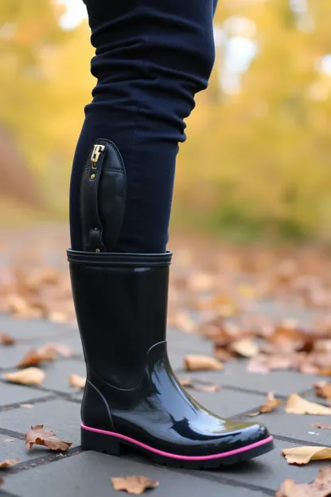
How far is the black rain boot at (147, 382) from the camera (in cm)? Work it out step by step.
Opposite edges: (168, 251), (168, 463)
Actual size ≈ 29.7 cm
Apparent size = 463 − 251 = 212 px
Focal length ≈ 1330 px
Distance from the camera = focal length × actual size / apparent size = 1330 × 29.7 / 212 = 186.3 cm
